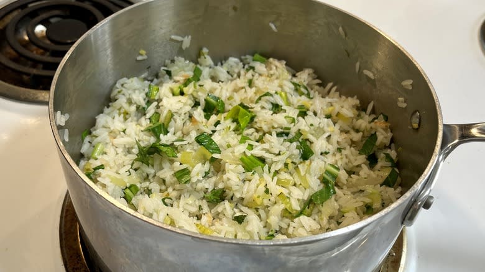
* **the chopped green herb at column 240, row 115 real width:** 11 millimeters
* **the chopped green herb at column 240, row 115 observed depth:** 377 millimeters
